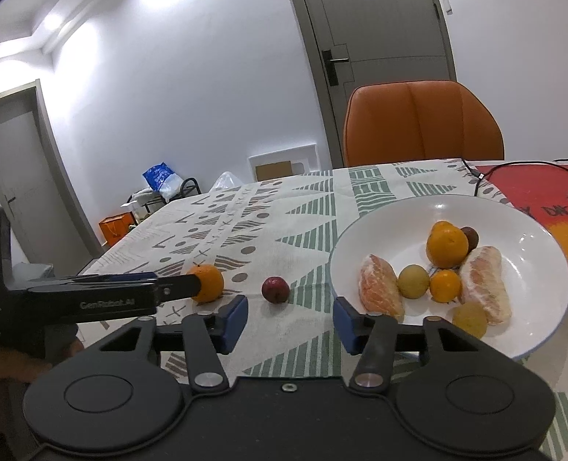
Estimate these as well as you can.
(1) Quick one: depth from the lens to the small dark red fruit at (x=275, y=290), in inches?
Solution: about 9.2 in
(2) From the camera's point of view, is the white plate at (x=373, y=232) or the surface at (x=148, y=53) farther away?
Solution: the surface at (x=148, y=53)
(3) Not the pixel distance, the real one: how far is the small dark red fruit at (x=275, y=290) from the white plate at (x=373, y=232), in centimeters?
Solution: about 10.6 cm
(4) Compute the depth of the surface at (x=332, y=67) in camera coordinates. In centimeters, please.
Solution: about 138.1 cm
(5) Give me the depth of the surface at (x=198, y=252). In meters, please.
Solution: about 0.344 m
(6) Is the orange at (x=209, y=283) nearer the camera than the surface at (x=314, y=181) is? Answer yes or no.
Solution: yes
